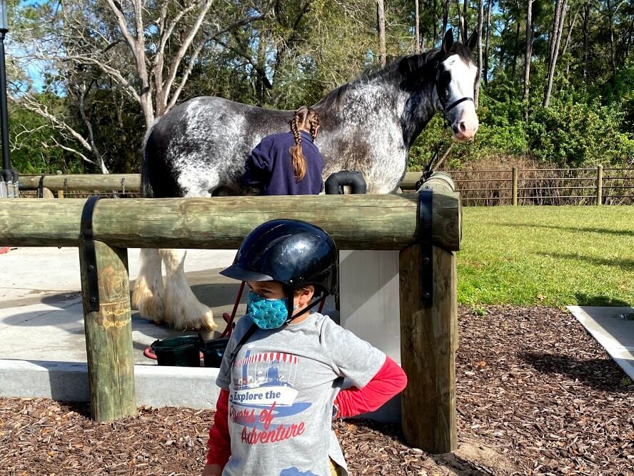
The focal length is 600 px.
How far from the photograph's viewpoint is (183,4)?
23.5 metres

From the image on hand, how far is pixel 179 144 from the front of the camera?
472 cm

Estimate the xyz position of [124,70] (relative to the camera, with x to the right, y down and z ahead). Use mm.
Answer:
(-7787, -6776, 24188)

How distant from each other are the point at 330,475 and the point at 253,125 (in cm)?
348

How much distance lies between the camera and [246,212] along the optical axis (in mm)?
2883

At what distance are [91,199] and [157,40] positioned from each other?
23.5 metres

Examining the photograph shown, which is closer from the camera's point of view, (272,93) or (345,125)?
(345,125)

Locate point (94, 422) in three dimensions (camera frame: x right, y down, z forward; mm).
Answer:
(-1177, 977, 3164)

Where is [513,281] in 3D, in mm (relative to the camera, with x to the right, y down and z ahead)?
(2256, 495, 6855)

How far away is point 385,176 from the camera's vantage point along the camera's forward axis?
4898 mm

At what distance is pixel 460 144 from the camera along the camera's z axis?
2156 cm

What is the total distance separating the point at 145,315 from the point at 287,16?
2178 cm

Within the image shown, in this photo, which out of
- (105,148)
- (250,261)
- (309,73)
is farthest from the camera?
(105,148)

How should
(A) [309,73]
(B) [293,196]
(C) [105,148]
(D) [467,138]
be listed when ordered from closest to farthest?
(B) [293,196] → (D) [467,138] → (A) [309,73] → (C) [105,148]

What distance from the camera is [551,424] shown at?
313cm

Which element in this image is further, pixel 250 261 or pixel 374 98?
pixel 374 98

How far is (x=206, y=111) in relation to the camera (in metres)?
4.76

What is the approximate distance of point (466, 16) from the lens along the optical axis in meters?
38.8

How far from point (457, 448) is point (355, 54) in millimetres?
19379

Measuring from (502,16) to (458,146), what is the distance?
77.7 feet

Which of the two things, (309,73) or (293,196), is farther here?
(309,73)

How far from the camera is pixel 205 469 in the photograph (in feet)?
5.97

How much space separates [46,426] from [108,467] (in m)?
0.62
